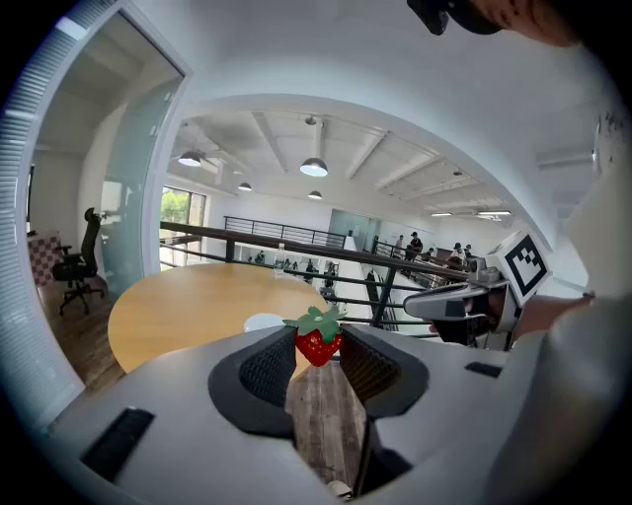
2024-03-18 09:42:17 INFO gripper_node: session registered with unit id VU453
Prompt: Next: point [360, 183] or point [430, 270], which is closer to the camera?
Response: point [430, 270]

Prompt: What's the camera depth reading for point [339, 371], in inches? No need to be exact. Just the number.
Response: 43

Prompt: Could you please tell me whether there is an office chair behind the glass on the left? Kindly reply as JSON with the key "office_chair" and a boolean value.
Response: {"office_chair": true}

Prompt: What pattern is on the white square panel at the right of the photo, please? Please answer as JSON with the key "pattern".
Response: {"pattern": "black and white square fiducial marker"}

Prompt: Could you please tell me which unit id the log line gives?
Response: VU453

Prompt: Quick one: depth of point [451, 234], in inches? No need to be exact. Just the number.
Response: 213

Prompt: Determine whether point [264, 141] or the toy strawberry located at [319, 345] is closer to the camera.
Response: toy strawberry located at [319, 345]

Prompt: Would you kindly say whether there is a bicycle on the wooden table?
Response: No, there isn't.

